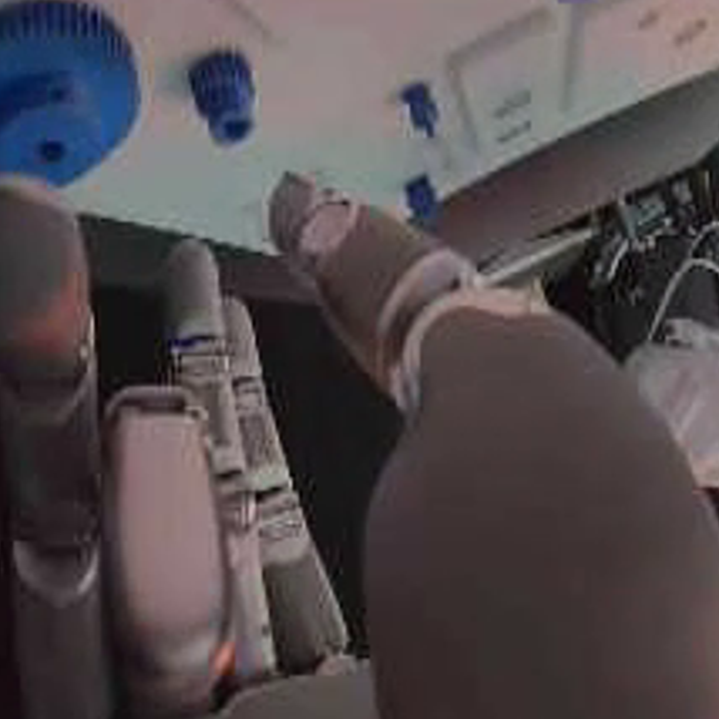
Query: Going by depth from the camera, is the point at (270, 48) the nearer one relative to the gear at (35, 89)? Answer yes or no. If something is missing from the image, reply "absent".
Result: No.
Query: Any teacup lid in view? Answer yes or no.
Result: No.
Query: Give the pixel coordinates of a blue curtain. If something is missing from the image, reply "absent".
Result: absent
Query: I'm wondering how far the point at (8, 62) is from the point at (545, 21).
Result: 211 millimeters.
